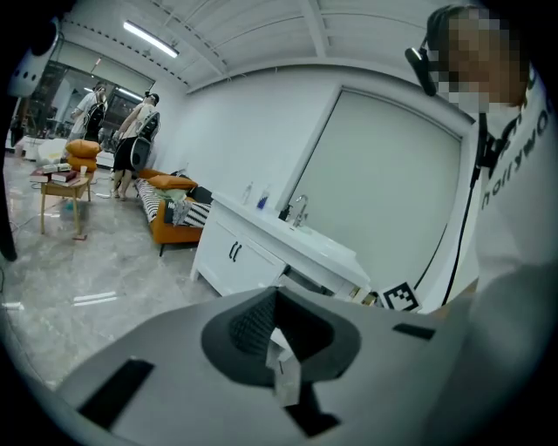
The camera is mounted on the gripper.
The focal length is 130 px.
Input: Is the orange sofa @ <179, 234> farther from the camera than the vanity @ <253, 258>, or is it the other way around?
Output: The orange sofa
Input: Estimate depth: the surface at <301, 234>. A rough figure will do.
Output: Approximately 915 millimeters
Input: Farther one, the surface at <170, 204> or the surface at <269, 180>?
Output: The surface at <269, 180>
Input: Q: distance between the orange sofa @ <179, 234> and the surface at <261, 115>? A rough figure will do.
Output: Approximately 1638 millimeters
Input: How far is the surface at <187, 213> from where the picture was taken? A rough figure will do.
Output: Approximately 1051 millimeters
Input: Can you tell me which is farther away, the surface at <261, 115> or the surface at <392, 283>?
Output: The surface at <261, 115>
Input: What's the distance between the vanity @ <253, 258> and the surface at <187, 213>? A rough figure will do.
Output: Approximately 795 millimeters
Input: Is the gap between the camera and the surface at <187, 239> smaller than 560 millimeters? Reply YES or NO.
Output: NO
